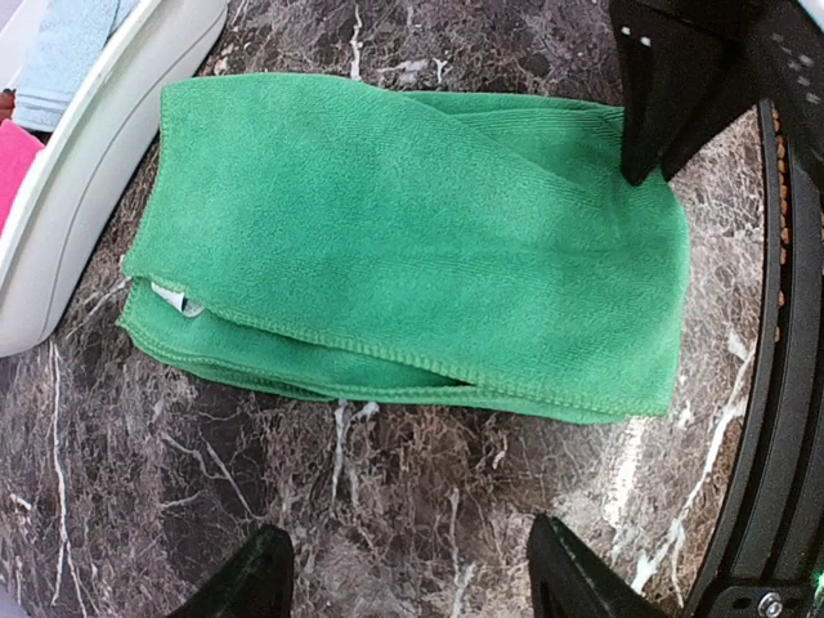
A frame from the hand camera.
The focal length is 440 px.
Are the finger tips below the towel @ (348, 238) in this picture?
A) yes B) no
A
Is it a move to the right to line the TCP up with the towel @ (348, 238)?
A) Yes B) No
B
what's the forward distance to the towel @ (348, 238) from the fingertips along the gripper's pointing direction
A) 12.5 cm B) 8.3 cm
A
